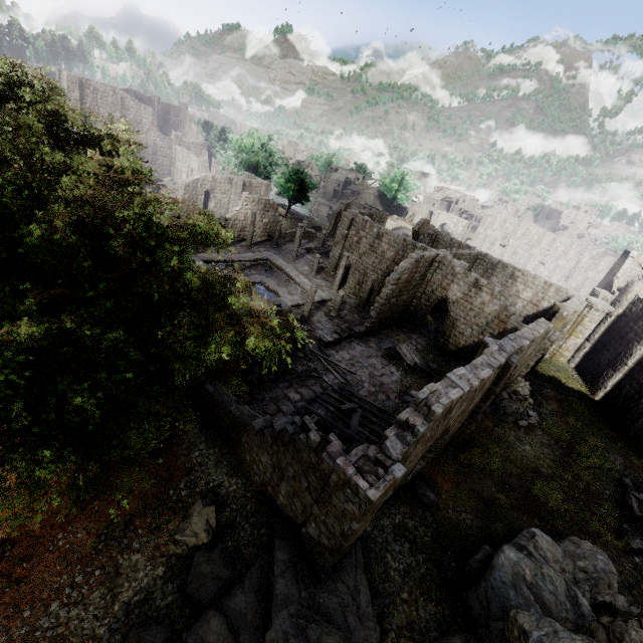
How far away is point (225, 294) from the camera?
1066cm

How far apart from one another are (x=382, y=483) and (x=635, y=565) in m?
14.6

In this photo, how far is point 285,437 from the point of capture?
1083 cm

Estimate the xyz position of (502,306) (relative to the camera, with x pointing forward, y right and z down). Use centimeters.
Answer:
(2347, 1324, -106)

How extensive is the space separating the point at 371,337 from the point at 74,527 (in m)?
20.3

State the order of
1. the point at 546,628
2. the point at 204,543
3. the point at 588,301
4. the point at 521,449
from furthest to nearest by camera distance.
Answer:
the point at 588,301 → the point at 521,449 → the point at 204,543 → the point at 546,628

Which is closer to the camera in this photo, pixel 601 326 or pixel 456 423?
pixel 456 423

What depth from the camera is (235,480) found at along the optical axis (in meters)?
13.2

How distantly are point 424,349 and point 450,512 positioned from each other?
46.4 feet

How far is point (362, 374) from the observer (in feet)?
69.6

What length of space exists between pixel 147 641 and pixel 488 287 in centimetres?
2552

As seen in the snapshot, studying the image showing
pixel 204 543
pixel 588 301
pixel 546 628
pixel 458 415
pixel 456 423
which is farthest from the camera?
pixel 588 301

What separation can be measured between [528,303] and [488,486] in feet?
69.6

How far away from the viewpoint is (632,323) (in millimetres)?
25328

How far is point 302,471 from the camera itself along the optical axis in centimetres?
1045

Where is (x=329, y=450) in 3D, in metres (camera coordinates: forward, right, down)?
(9.51, 0.22, 3.82)

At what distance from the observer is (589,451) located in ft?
62.4

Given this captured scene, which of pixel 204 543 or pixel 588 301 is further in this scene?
pixel 588 301

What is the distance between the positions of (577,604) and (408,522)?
216 inches

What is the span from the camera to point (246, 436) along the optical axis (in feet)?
42.7

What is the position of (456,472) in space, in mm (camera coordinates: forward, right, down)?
(16016, 6732, 7532)

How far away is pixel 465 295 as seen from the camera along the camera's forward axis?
25219 mm

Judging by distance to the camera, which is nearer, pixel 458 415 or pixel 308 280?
pixel 458 415
